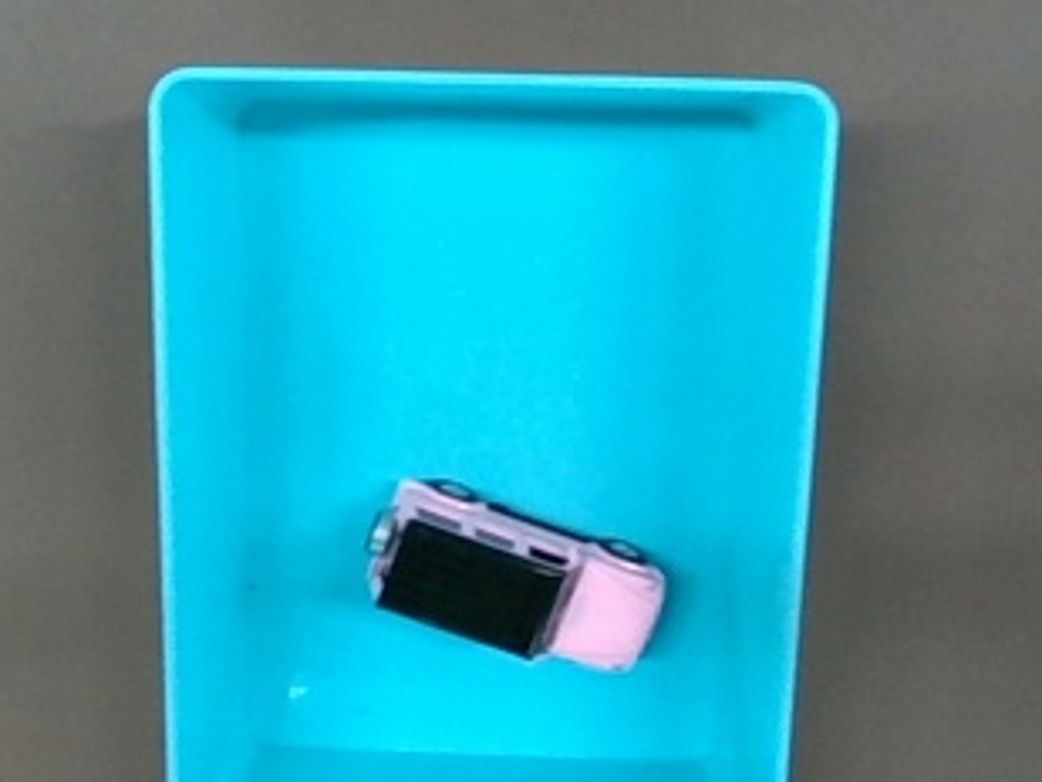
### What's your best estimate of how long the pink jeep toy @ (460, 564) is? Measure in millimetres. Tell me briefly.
About 125 millimetres, I think.

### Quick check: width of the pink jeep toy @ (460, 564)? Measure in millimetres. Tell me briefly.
About 54 millimetres across.

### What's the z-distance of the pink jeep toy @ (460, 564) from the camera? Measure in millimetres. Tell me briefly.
The camera is 538 millimetres from the pink jeep toy @ (460, 564).

